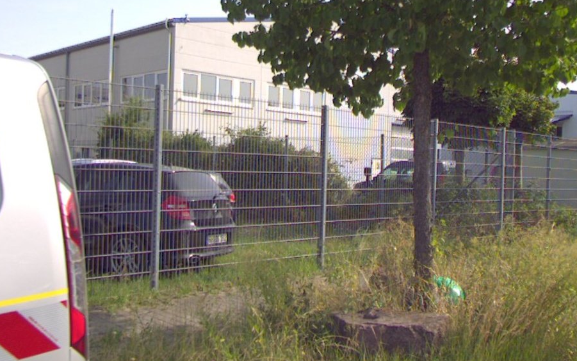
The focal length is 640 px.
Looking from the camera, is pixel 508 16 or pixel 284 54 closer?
pixel 508 16

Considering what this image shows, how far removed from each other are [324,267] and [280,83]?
316 centimetres

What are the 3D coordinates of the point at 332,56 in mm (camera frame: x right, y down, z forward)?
(331, -909, 4856)

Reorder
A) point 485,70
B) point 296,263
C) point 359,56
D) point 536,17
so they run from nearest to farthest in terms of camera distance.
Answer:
point 536,17, point 485,70, point 359,56, point 296,263

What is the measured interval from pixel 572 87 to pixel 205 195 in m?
4.09

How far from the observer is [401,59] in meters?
5.04

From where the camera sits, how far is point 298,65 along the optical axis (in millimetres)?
4832

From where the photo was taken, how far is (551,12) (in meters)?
3.97

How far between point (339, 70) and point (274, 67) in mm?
1106

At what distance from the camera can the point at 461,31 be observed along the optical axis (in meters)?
4.46

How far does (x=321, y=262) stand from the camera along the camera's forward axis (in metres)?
8.07

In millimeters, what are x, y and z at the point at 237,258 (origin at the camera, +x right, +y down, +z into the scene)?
(-768, 1116, 9450)

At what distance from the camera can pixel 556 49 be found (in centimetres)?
449

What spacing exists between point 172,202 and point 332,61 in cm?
256

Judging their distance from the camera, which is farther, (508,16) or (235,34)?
(235,34)

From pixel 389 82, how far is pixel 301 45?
3.70 feet

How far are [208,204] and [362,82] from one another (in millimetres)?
2473

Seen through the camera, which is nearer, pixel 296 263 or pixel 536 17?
pixel 536 17

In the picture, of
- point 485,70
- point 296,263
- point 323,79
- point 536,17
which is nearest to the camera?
point 536,17

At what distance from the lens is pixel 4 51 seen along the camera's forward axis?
209cm

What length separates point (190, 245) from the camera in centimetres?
716

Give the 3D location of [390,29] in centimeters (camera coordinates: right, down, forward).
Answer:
(69, -98, 435)

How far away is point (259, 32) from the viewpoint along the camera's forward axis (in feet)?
16.9
